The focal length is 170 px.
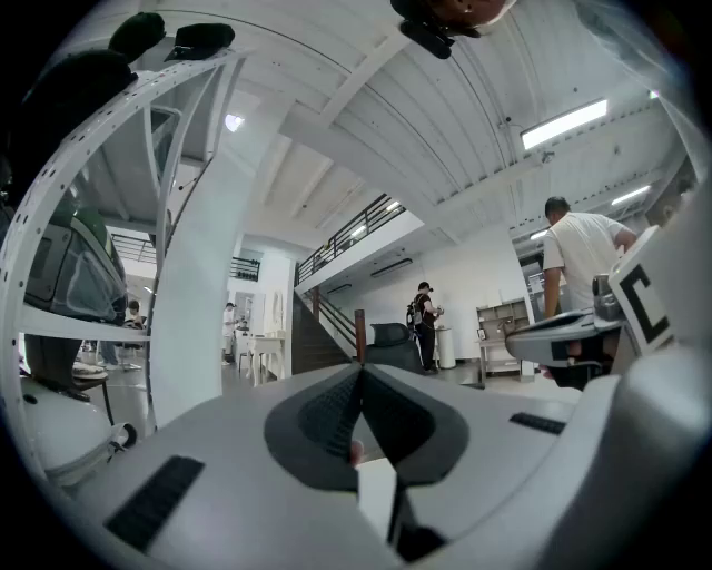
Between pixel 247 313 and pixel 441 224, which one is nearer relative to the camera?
pixel 441 224

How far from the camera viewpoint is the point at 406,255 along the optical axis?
158.09 inches

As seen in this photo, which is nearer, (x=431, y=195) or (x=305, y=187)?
(x=431, y=195)

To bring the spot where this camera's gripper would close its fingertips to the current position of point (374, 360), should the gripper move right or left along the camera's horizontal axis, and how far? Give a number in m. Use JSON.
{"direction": "right", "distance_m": 0.081}

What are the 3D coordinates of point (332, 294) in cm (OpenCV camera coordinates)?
(-93.3, 35.8, 560.7)

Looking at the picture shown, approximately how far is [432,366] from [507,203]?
11.498 feet

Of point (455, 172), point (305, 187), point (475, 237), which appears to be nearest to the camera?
point (455, 172)

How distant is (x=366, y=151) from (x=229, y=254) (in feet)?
5.325

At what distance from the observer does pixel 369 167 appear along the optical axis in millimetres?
1576

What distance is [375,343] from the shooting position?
3.416 feet

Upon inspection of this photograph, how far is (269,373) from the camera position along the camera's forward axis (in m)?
2.585

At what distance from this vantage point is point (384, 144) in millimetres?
1465

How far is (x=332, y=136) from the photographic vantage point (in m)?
1.191

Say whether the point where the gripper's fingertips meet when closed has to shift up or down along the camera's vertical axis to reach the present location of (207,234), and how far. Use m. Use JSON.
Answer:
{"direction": "up", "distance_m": 0.222}

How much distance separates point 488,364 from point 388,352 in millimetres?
2812

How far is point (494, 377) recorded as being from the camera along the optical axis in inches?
89.81

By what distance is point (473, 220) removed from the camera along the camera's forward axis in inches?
116.50

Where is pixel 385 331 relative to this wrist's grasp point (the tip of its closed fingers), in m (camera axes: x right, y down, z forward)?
(0.178, 0.289, 1.071)

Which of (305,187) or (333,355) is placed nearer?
(333,355)

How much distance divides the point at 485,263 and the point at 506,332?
4.618 ft

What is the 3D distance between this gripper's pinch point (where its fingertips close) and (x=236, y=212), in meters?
0.713

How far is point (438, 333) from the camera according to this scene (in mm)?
3022

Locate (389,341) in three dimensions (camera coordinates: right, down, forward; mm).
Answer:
(214, 407, 1146)

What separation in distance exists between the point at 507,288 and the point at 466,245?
1238 mm

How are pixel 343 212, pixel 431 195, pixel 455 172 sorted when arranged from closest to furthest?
pixel 455 172, pixel 431 195, pixel 343 212

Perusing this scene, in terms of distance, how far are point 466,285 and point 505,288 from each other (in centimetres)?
77.5

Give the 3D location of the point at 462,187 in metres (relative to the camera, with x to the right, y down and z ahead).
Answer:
(1.545, -1.456, 2.099)
